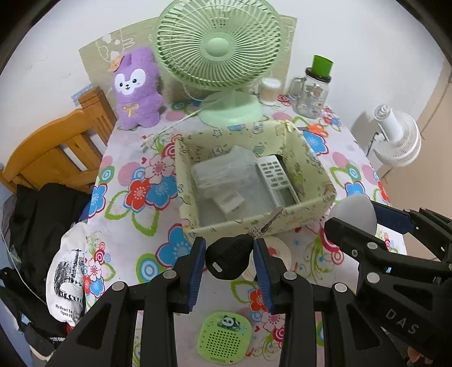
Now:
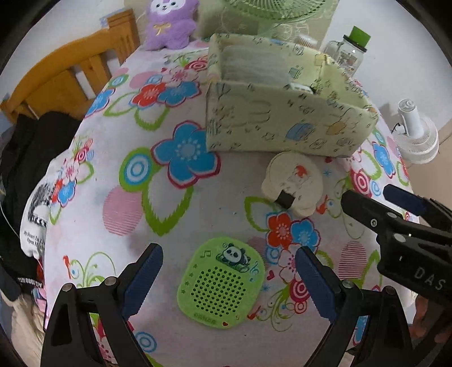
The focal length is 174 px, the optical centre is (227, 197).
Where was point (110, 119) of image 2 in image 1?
[112, 222]
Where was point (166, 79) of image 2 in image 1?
[148, 173]
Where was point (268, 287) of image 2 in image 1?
[256, 336]
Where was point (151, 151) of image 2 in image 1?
[155, 256]
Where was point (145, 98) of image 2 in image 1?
[136, 199]
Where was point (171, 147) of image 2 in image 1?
[169, 250]
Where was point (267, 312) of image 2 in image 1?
[259, 350]
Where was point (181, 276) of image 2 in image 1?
[197, 337]
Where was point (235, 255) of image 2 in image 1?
[229, 321]
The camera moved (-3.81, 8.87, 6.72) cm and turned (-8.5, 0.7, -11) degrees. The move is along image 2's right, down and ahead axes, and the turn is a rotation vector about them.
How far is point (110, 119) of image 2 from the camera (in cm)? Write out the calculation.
In image 1: (112, 222)
Lens distortion: too large to triangulate
Depth by eye ≈ 21.0 cm
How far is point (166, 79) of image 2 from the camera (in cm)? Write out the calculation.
In image 1: (148, 173)
Lens distortion: too large to triangulate
Depth by eye ≈ 24.8 cm
